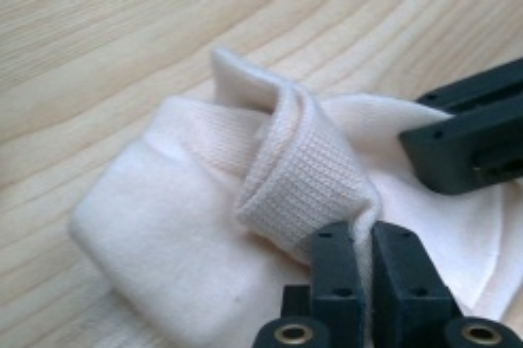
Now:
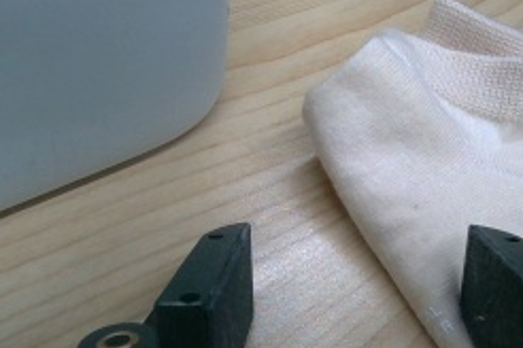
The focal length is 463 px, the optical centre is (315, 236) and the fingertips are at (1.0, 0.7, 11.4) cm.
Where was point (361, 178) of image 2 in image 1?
[160, 295]
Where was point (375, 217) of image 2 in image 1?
[184, 331]
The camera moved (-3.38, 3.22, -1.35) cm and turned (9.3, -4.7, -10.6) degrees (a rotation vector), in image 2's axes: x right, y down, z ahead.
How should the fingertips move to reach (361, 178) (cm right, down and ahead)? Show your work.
In image 1: (160, 295)
Lens distortion: small
Without the rotation = (160, 295) rotated by (-9.3, 4.7, 10.6) degrees = (182, 344)
Shift in x = 182 − 361 = -179 px
Pixels from centre = 182 − 315 = -133 px
Depth = (focal length × move right − pixels from centre × move ahead) / shift = (463 × (-3.38) − (-133) × (-1.35)) / (-179) = (-1564.94 − 179.55) / (-179) = -1744.49 / (-179) = 9.7 cm
Right of the camera = (x − centre x) × depth / focal length = (361 − 315) × 9.7 / 463 = 1.0 cm
Down from the camera = (y − centre y) × depth / focal length = (178 − 236) × 9.7 / 463 = -1.2 cm
Offset = (right, down, depth) − fingertips = (1.0, -1.2, 9.7) − (1.0, 0.7, 11.4) = (0.0, -1.9, -1.7) cm
Between the fingers? no
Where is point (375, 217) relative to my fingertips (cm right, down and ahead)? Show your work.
In image 1: (184, 331)
Lens distortion: small
Without the rotation = (184, 331) rotated by (-9.3, 4.7, 10.6) degrees = (197, 386)
Shift in x = 197 − 375 = -178 px
Pixels from centre = 197 − 315 = -118 px
Depth = (focal length × move right − pixels from centre × move ahead) / shift = (463 × (-3.38) − (-118) × (-1.35)) / (-178) = (-1564.94 − 159.3) / (-178) = -1724.24 / (-178) = 9.7 cm
Right of the camera = (x − centre x) × depth / focal length = (375 − 315) × 9.7 / 463 = 1.3 cm
Down from the camera = (y − centre y) × depth / focal length = (217 − 236) × 9.7 / 463 = -0.4 cm
Offset = (right, down, depth) − fingertips = (1.3, -0.4, 9.7) − (1.0, 0.7, 11.4) = (0.3, -1.1, -1.7) cm
Between the fingers? maybe
